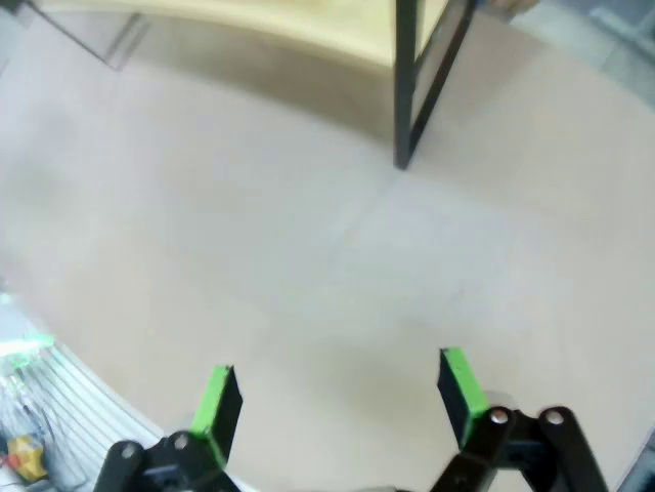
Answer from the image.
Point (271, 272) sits 0.36 meters from the camera.
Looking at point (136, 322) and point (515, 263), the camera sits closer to point (515, 263).
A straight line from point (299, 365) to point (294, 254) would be 0.11 meters long.
